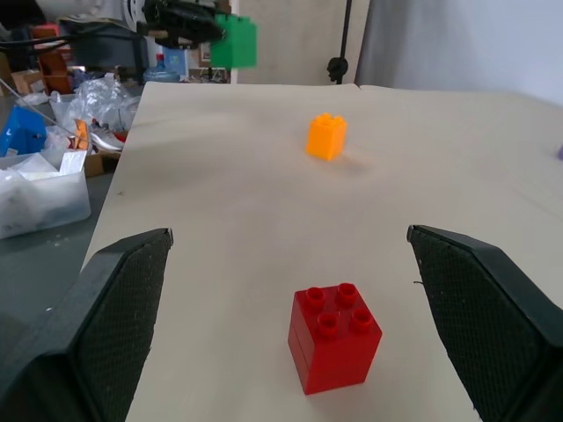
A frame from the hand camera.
Q: If you measured straight from pixel (x=377, y=171) to pixel (x=440, y=280) with a ruler, what would you get?
A: 30.3 cm
Q: In three-dimensional space, how far apart are pixel (x=113, y=339) and pixel (x=437, y=298)?
A: 7.6 cm
Q: Calculate the distance from pixel (x=328, y=56) to pixel (x=496, y=336).
A: 108.2 cm
Q: Depth to pixel (x=113, y=339), please.
A: 6.5 cm
Q: How far is pixel (x=437, y=298) from me, looking through this camera?
A: 8.8 cm
Q: Of the two, pixel (x=377, y=171) and pixel (x=440, y=280), which one is farther back?
A: pixel (x=377, y=171)
